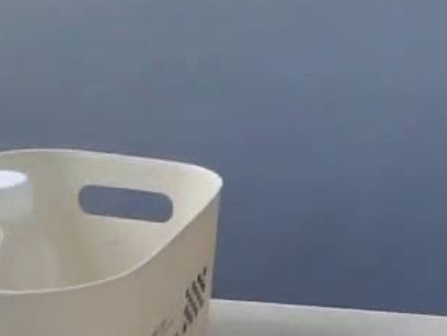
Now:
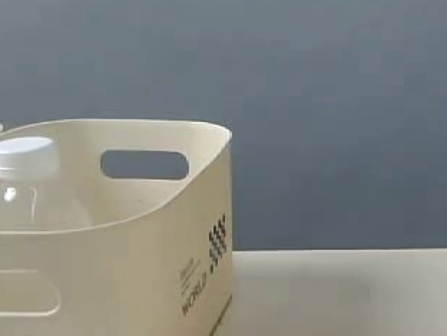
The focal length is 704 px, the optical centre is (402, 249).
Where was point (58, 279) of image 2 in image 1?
out of view
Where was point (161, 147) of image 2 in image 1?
[145, 187]
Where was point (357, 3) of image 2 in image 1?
[364, 53]
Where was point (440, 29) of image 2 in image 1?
[446, 88]
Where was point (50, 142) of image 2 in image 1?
[25, 179]
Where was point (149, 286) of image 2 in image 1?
out of view
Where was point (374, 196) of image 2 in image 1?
[362, 248]
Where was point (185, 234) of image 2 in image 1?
[160, 295]
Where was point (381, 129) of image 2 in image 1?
[376, 182]
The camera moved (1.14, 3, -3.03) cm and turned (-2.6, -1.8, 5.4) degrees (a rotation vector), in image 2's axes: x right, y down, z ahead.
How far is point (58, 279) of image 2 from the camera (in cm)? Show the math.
In image 1: out of view, so can't triangulate
Depth ≈ 38.4 cm
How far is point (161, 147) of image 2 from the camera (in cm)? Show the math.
In image 1: (145, 187)
Lens distortion: small
With the camera's turn undone = (145, 187) rotated by (2.6, 1.8, -5.4) degrees = (163, 179)
Parallax in y = 179 - 147 = 32 px
Pixels from centre = 179 - 249 = -70 px
Depth = (focal length · move down - pixels from centre · move ahead) / parallax = (704 · 3 - (-70) · (-3.03)) / 32 = (2112 - 212.1) / 32 = 1899.9 / 32 = 59.4 cm
